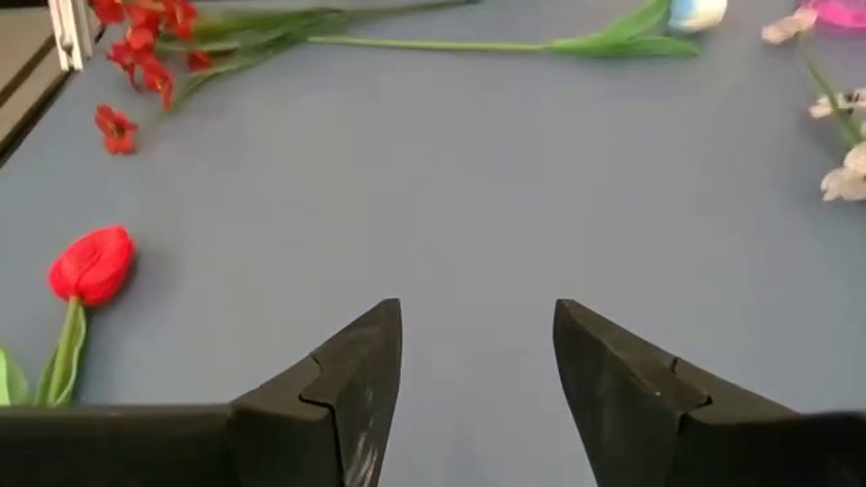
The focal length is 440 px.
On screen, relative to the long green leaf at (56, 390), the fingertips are higher.
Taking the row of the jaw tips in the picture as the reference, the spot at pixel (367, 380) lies below it.
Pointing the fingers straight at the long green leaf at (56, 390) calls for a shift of 0.19m to the left and 0.08m down.
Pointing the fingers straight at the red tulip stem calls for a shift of 0.19m to the left and 0.06m down.
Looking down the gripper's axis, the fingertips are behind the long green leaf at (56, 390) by 0.07m.
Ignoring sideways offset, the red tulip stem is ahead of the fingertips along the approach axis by 0.08m.
